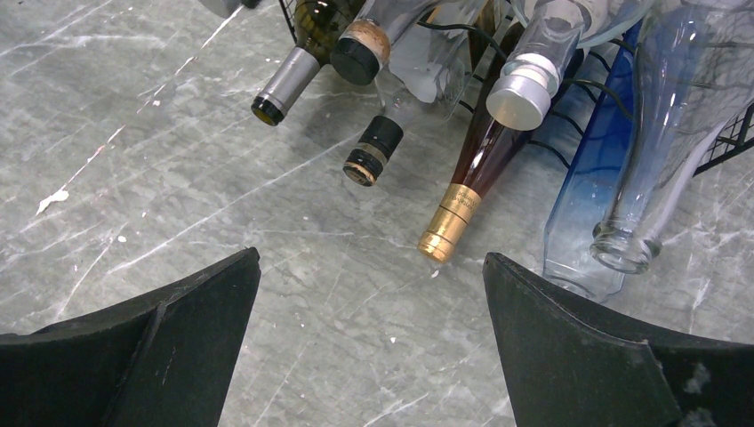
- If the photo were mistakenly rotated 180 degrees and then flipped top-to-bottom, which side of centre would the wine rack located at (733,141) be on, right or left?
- left
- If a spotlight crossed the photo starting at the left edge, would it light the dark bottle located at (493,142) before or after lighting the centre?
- after
